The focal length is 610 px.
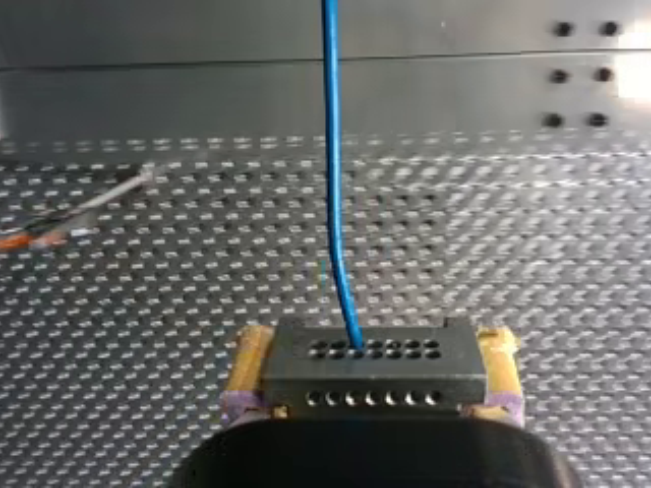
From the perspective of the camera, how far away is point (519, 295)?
18.43 inches

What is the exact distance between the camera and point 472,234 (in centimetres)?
45.9

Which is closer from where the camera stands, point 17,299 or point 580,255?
point 580,255

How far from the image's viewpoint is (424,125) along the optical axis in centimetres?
43.1

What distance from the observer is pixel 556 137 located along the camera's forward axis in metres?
0.425

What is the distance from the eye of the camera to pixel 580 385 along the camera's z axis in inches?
19.04

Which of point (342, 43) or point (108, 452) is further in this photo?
point (108, 452)

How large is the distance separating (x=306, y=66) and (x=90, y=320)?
277mm

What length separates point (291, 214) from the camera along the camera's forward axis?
18.45 inches

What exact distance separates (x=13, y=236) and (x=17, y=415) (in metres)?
0.299

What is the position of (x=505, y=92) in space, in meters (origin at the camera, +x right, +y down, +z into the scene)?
(0.125, -0.105, 0.421)

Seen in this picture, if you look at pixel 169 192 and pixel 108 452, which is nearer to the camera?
pixel 169 192

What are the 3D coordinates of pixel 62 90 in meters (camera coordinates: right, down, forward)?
(-0.184, -0.107, 0.449)

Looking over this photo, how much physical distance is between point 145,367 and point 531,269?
0.329m

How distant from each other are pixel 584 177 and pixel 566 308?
0.340ft

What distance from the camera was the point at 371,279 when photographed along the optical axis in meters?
0.479

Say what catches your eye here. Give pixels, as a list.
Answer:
- connector [377,364]

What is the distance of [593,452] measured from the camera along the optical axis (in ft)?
1.642
